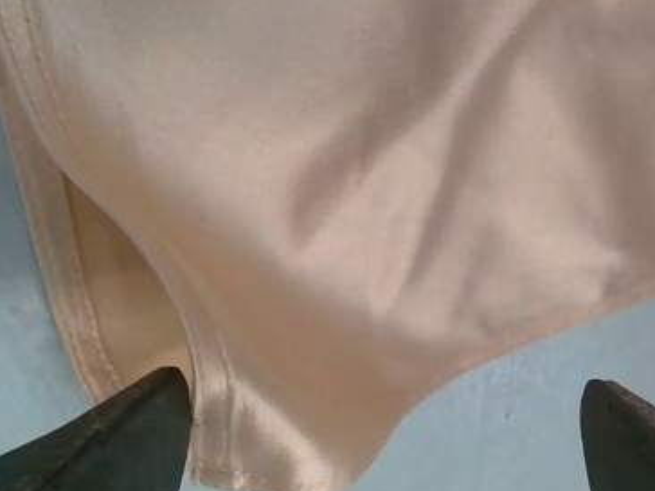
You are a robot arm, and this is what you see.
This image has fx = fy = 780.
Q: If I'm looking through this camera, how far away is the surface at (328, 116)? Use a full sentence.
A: The surface at (328, 116) is at a depth of 6.7 inches.
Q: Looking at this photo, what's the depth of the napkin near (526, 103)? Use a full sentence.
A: The camera sees the napkin near (526, 103) at a depth of 7.6 inches.
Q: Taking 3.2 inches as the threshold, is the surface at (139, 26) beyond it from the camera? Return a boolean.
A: True
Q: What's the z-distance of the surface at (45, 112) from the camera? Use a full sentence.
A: The surface at (45, 112) has a depth from the camera of 5.7 inches.
